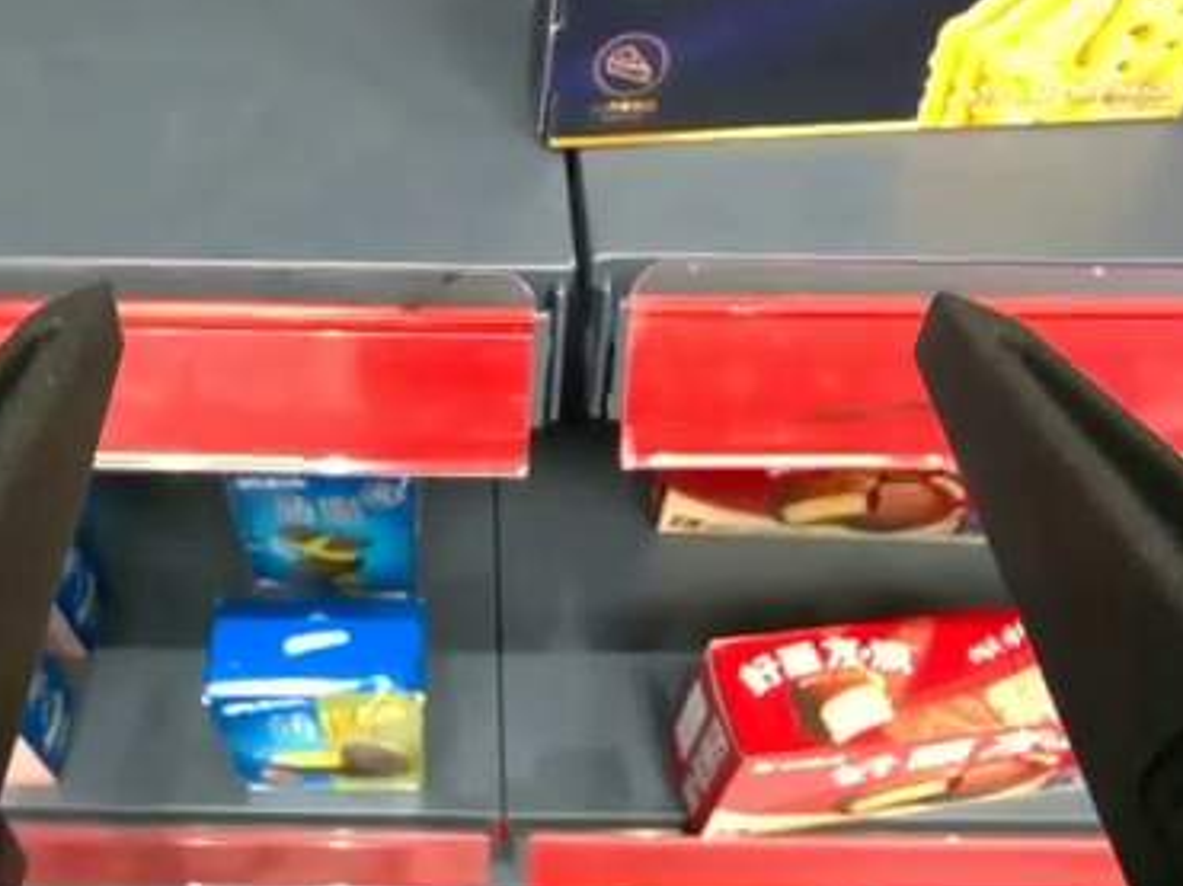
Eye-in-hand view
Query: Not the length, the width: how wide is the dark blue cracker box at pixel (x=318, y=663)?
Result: The true width of the dark blue cracker box at pixel (x=318, y=663) is 0.095 meters.
